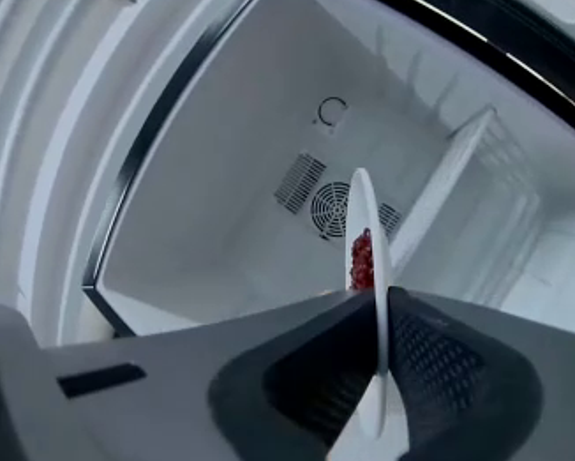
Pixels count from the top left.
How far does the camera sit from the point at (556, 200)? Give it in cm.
21.6cm

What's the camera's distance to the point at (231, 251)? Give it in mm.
467mm

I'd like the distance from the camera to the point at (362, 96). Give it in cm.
35.2cm

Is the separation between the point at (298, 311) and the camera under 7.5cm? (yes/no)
no

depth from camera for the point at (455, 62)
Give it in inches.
6.0in

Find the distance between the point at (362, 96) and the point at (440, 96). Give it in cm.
16.0cm

